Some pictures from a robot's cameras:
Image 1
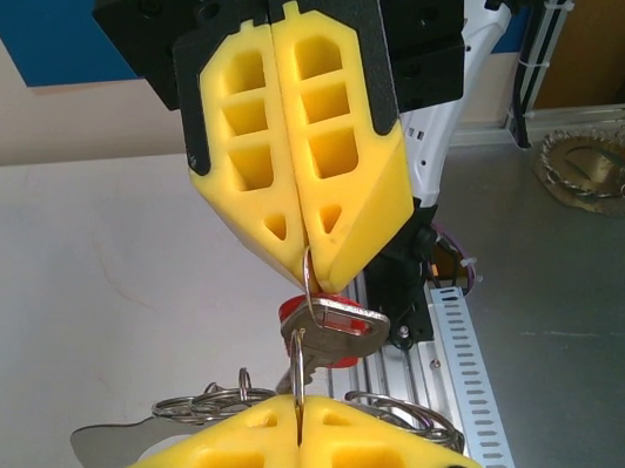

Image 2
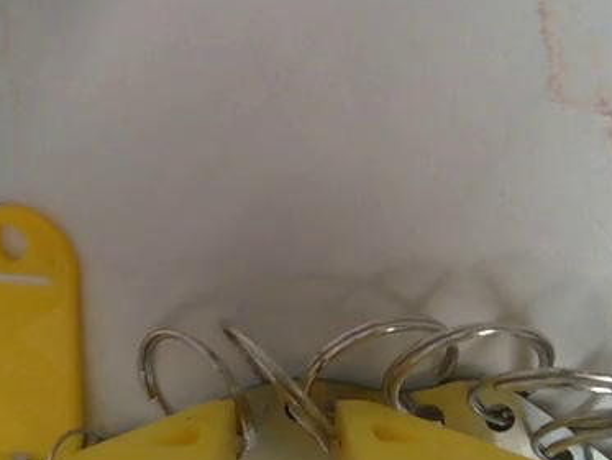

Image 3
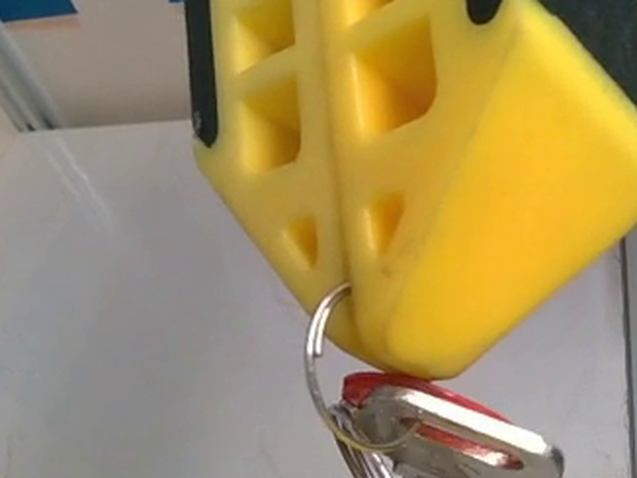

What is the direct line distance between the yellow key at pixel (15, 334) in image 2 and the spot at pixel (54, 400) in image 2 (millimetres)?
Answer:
13 millimetres.
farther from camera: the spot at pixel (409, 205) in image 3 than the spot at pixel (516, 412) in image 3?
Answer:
Nope.
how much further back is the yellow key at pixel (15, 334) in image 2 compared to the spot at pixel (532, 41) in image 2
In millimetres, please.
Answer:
23 millimetres.
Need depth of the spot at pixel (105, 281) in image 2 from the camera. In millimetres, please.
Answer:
104 millimetres.
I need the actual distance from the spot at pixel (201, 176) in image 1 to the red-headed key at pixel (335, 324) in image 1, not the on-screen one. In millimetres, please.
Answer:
47 millimetres.
